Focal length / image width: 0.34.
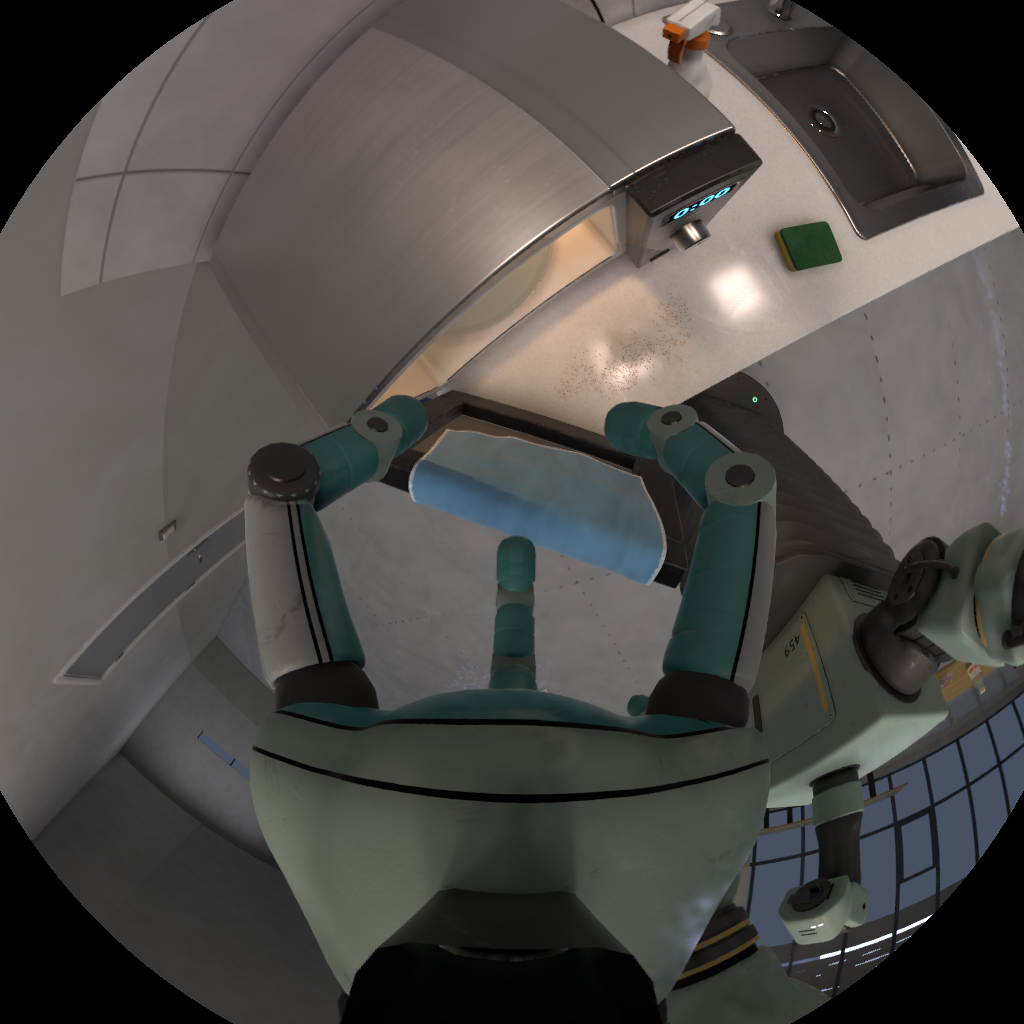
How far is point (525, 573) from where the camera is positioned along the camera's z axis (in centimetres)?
15.3

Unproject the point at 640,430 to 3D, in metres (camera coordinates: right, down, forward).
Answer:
(0.040, -0.025, 0.103)

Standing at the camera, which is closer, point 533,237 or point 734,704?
point 734,704

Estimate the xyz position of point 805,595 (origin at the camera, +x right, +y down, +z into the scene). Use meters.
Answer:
(0.367, 0.104, 0.323)

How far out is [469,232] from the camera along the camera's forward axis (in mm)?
203

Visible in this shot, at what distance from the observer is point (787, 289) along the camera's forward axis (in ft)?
1.07

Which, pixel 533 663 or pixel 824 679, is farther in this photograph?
pixel 824 679

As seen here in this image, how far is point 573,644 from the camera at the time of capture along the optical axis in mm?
2210

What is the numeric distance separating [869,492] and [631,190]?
1937 millimetres

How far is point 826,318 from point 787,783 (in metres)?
0.63

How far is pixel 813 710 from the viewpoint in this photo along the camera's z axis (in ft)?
0.77

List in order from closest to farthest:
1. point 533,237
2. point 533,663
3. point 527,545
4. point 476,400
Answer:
1. point 533,663
2. point 527,545
3. point 533,237
4. point 476,400

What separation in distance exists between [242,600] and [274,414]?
496.3 cm

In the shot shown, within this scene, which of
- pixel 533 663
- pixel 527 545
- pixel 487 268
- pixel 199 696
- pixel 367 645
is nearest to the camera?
pixel 533 663

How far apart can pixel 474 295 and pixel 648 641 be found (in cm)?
221.0

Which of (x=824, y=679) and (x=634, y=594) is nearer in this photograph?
(x=824, y=679)

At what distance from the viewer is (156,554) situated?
2.813ft

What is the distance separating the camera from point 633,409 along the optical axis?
10.6 cm

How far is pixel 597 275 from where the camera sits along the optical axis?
1.376ft

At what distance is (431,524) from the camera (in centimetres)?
202.5

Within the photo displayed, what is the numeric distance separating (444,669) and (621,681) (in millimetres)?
1561

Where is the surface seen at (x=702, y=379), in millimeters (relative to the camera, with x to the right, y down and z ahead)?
(287, -199, 450)

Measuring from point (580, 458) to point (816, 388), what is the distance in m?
1.42
